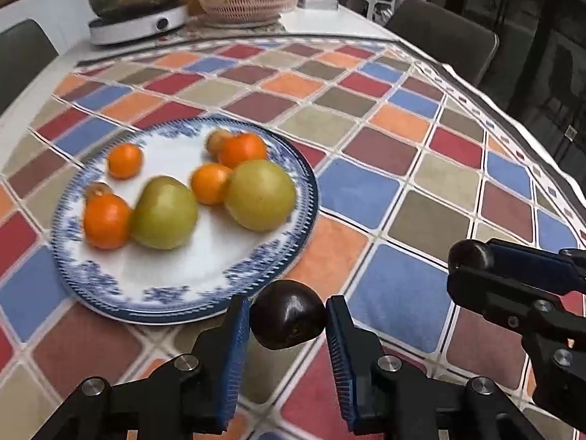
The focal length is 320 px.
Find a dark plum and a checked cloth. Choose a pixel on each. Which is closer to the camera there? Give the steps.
Dark plum: at (287, 313), depth ~ 11.3 cm
Checked cloth: at (394, 194), depth ~ 26.5 cm
Compare the depths: 11.3 < 26.5
Closer: dark plum
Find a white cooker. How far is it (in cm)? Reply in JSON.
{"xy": [137, 25], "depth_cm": 51.1}
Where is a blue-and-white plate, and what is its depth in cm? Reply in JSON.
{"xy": [188, 302], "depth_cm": 17.6}
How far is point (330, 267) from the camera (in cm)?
21.3
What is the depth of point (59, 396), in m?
0.14
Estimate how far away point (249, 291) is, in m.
0.18
